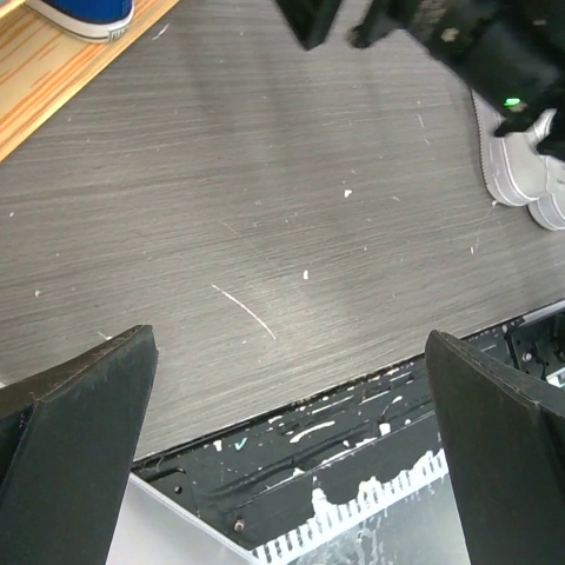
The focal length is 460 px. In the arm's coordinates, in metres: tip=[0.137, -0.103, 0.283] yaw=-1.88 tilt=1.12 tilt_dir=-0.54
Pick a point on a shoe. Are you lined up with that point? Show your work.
Shoe: at (91, 20)
Going straight down, the gripper lands at: (156, 357)
Offset right in the image ≈ -0.077 m
Offset up in the image ≈ 0.263 m
Image right, in the arm's axes = (cos(yaw), sin(yaw)) = (cos(-1.88), sin(-1.88)) = (-0.304, -0.953)
Image up, in the arm's axes = (-sin(yaw), cos(yaw)) = (0.953, -0.304)
Move = offset right · image right + offset up · image up = -0.077 · (-0.304, -0.953) + 0.263 · (0.953, -0.304) = (0.274, -0.007) m
Goal = tip + move = (0.137, -0.103) + (0.274, -0.007) = (0.411, -0.110) m
Distance to move = √(0.274² + (-0.007)²) = 0.274 m
Lined up (within 0.02 m)? 0.274 ≥ 0.02, so no
